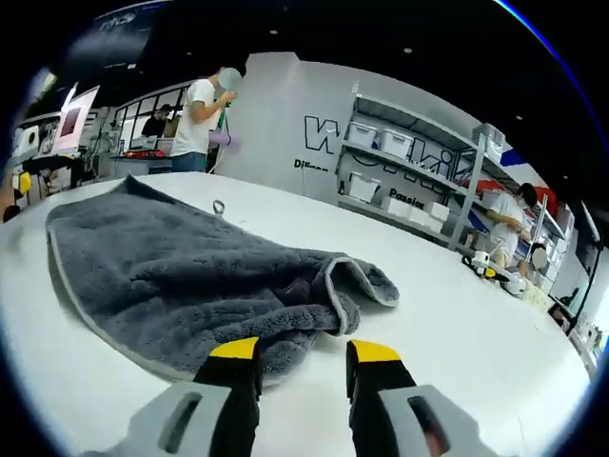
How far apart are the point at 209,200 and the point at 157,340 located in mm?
460

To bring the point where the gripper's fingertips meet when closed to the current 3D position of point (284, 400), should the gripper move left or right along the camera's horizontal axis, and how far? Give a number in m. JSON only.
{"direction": "left", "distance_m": 0.025}

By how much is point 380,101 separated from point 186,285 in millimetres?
2165

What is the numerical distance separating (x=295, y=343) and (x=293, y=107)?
2.794m

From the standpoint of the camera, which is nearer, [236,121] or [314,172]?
[314,172]

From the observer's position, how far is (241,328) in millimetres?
134

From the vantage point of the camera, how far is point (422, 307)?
261mm

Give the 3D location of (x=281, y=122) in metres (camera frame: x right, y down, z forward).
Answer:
(-0.315, -1.621, 2.274)

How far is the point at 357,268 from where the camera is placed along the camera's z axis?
19.3cm

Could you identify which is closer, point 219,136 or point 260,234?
point 260,234

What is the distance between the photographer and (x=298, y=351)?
13.3cm

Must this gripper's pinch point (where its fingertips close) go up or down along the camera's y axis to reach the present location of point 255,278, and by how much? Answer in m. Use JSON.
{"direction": "up", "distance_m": 0.024}

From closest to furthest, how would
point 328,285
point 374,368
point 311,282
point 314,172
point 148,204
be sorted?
point 374,368 < point 328,285 < point 311,282 < point 148,204 < point 314,172

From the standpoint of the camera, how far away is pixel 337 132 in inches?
87.91

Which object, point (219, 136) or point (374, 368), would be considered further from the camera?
point (219, 136)

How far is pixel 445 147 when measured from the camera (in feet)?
6.342

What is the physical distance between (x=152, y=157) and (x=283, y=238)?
7.317 feet

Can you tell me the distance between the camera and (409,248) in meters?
0.567

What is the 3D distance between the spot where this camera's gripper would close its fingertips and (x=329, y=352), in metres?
0.046

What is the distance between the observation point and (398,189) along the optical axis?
2.292 meters

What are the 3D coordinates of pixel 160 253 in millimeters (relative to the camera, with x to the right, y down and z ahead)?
(-142, 8, 160)

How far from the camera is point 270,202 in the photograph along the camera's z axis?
2.079 ft

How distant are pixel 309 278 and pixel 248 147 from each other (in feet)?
8.841

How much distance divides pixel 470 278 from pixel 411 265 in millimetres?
289

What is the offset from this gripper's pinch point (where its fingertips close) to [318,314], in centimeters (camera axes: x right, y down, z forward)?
(-0.1, -0.2, 2.0)

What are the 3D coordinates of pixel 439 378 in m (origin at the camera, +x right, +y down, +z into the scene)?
(0.134, 0.134, 0.133)

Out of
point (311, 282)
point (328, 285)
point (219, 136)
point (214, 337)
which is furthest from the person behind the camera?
point (219, 136)
